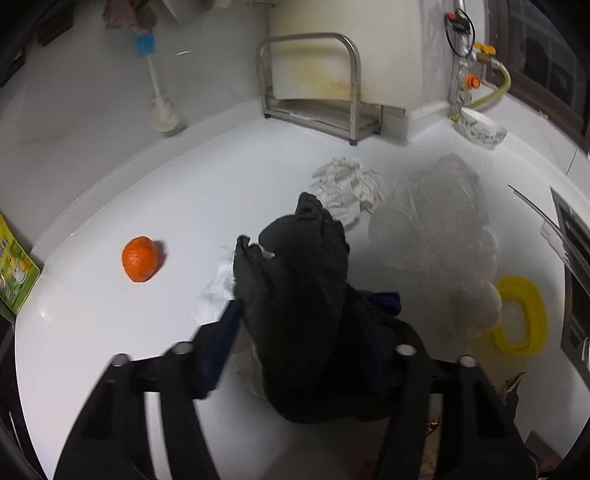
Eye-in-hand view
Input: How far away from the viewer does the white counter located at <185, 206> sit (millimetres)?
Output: 238
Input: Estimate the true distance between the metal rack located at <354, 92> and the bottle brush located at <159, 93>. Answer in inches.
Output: 11.5
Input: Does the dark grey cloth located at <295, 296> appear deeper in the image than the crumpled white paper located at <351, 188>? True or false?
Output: False.
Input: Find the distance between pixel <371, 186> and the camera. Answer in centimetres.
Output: 18.0
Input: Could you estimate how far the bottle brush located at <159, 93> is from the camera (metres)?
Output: 0.242
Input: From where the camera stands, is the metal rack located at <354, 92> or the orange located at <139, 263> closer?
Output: orange
